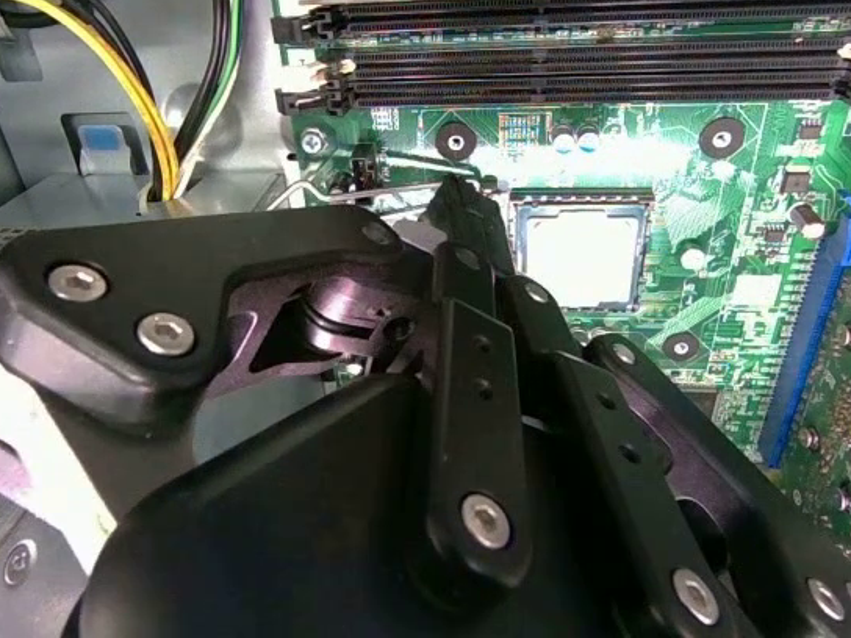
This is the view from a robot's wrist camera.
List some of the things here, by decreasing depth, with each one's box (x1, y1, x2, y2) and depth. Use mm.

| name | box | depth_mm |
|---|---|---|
| metal cpu socket | [515, 203, 648, 310] | 193 |
| silver capacitor | [551, 125, 576, 155] | 179 |
| silver capacitor | [788, 203, 826, 241] | 176 |

